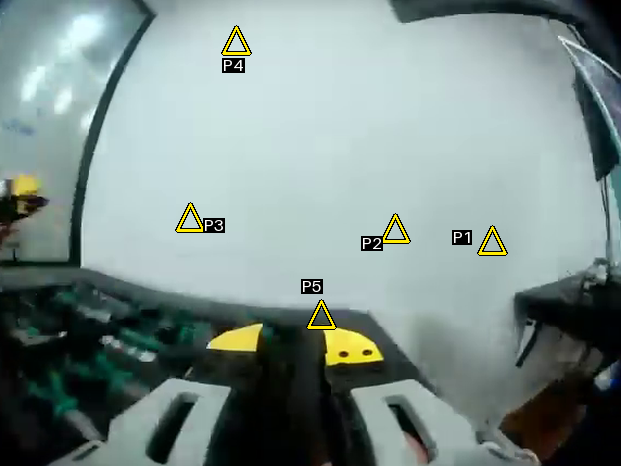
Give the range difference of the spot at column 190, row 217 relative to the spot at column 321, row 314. roughly 4.4 inches
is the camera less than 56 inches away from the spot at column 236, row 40 yes
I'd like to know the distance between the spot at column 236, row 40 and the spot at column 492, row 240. roughly 51.0 inches
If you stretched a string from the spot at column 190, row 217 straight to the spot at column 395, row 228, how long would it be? roughly 25.5 inches
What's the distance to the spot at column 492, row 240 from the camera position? roughly 25.2 inches
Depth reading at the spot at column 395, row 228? roughly 26.0 inches
